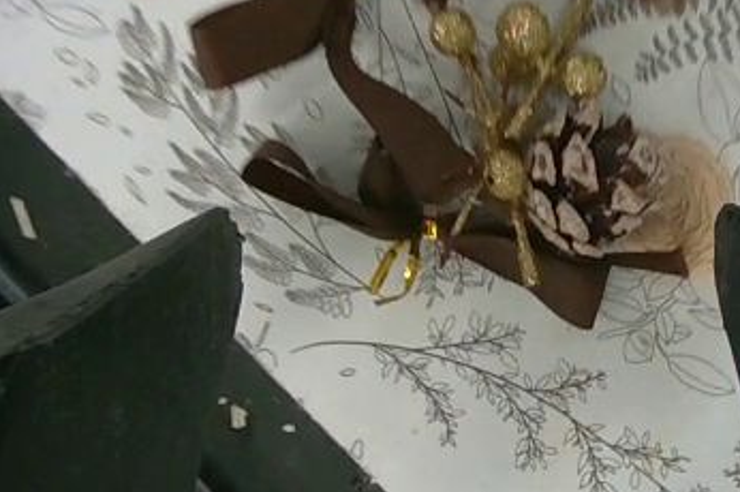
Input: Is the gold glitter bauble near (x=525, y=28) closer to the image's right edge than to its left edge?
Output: yes
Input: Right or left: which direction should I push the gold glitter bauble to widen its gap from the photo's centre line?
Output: right
